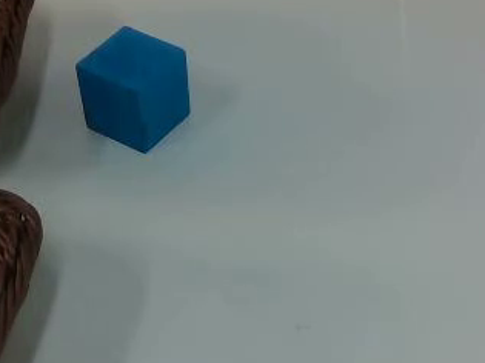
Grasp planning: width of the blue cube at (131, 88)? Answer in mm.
76 mm or so.
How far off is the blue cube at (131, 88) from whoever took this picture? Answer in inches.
It's roughly 21.8 in from the lens.
